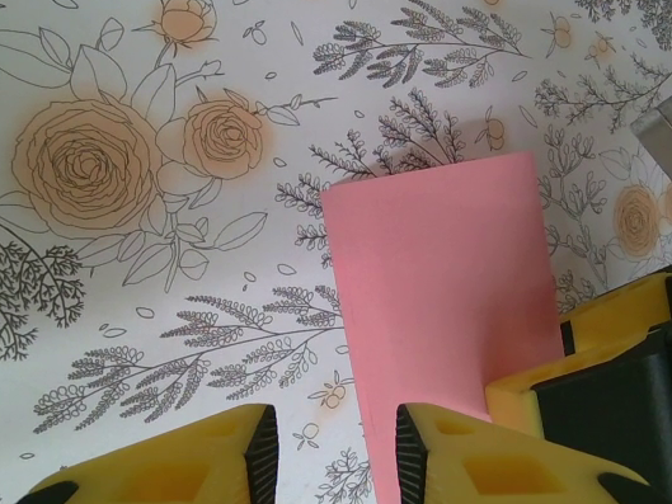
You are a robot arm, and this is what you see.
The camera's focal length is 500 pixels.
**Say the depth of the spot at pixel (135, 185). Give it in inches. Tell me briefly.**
The depth of the spot at pixel (135, 185) is 5.9 in.

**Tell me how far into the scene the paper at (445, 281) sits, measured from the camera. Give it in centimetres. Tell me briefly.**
The camera sees the paper at (445, 281) at a depth of 18.6 cm.

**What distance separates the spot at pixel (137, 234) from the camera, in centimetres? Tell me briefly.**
The spot at pixel (137, 234) sits 14.9 cm from the camera.

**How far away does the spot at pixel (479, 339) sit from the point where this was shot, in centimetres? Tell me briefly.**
In this image, the depth of the spot at pixel (479, 339) is roughly 18.9 cm.

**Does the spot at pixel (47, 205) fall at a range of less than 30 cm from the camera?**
Yes.

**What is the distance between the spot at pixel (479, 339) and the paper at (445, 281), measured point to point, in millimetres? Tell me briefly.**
The distance from the spot at pixel (479, 339) to the paper at (445, 281) is 27 mm.

